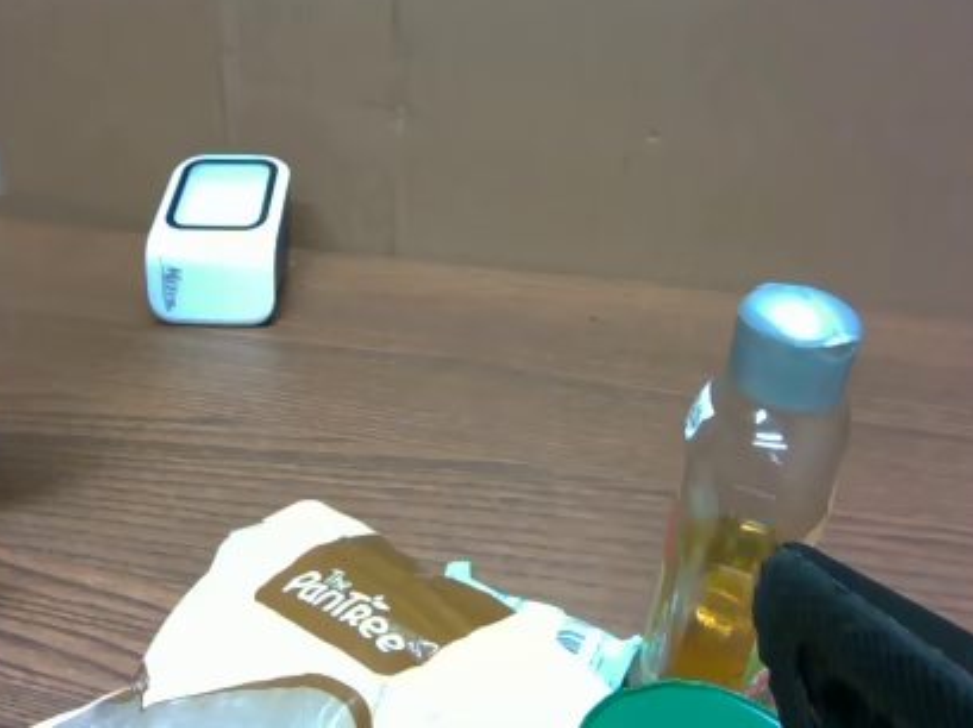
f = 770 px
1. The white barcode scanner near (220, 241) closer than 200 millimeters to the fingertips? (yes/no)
no
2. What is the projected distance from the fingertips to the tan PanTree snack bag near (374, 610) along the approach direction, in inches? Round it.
around 4 inches
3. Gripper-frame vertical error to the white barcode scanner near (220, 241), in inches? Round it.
4 inches down
